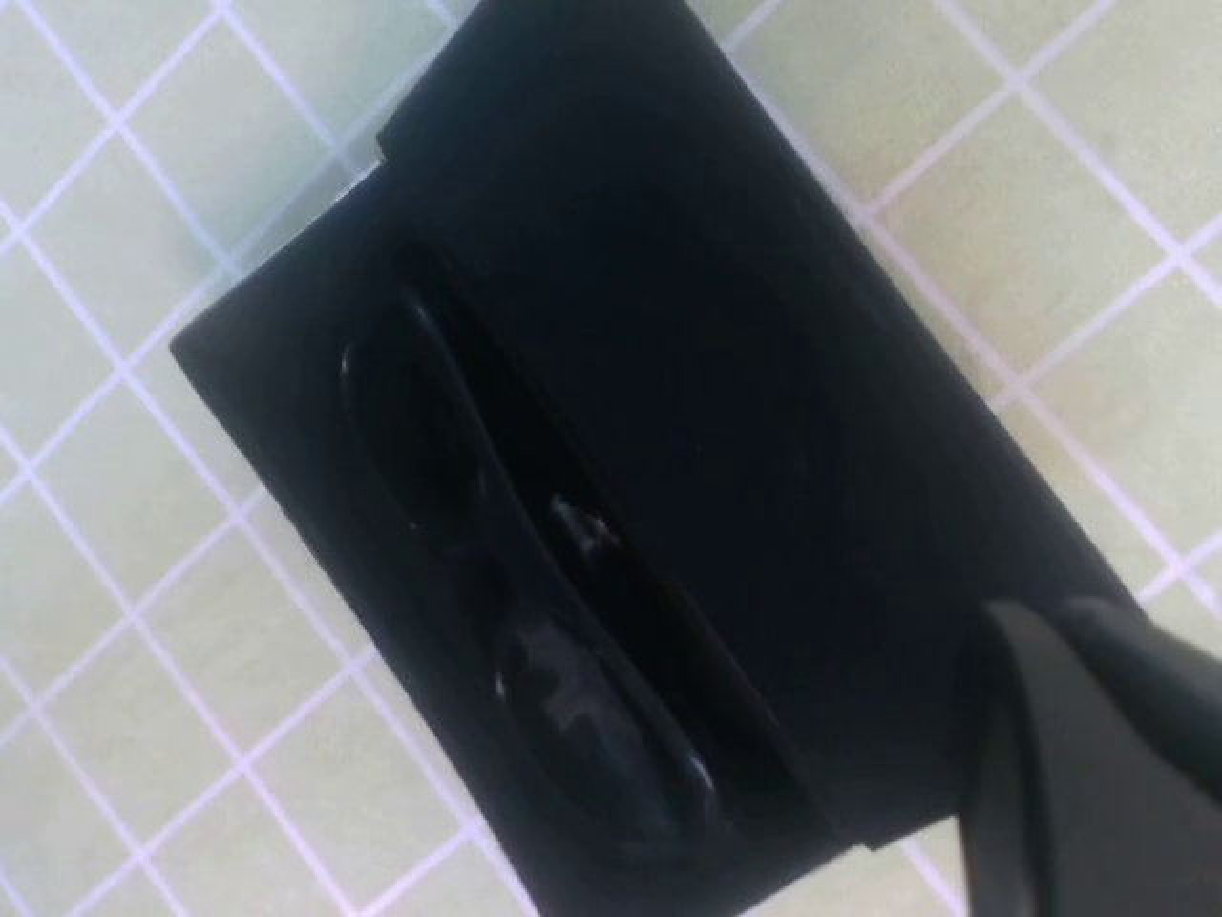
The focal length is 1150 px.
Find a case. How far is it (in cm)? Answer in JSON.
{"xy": [783, 383], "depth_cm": 21.3}
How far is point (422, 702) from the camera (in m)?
0.240
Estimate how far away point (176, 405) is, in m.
0.292
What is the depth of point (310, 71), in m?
0.278
